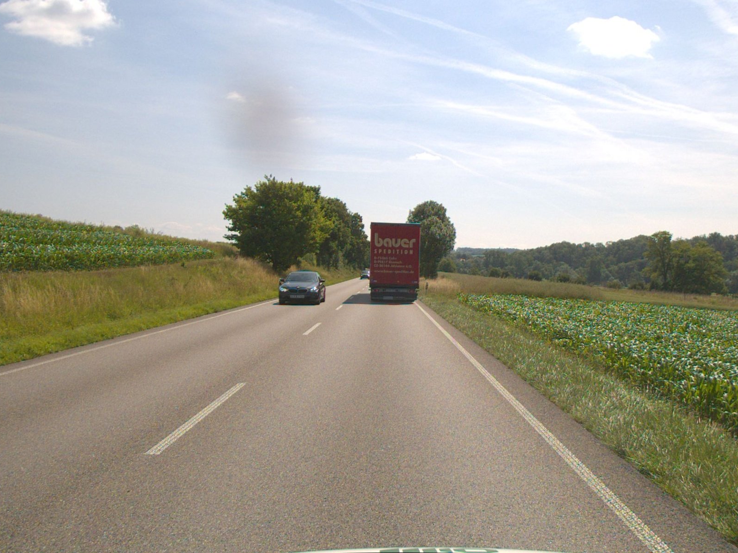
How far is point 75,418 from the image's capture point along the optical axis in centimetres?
777

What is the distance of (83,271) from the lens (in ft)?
91.9

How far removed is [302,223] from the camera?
64.7 metres

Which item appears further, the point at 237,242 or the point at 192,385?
the point at 237,242

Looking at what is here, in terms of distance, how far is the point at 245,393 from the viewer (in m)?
9.38

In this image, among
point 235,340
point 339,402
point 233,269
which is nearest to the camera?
point 339,402

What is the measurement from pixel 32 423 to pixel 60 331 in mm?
8586

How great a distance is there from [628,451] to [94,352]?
10.4 m

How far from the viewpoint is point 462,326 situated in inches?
804

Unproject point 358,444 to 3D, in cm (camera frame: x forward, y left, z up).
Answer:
(662, 10, -142)

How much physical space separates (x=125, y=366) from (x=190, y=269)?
30.4 metres

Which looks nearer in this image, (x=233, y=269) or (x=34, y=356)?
(x=34, y=356)

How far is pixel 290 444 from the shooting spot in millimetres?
6670

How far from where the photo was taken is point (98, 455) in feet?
20.7

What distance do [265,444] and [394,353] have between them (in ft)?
24.5

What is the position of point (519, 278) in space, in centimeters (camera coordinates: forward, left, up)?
(6164, -1255, -11)

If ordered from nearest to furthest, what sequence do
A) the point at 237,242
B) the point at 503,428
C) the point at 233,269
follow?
the point at 503,428 < the point at 233,269 < the point at 237,242

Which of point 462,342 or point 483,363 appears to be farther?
point 462,342

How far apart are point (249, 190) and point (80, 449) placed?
6168 cm

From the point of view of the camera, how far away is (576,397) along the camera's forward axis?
8857 millimetres

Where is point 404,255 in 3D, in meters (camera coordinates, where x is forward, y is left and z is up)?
(37.47, -1.80, 1.03)

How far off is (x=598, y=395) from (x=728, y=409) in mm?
2433

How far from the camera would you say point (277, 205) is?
64765mm
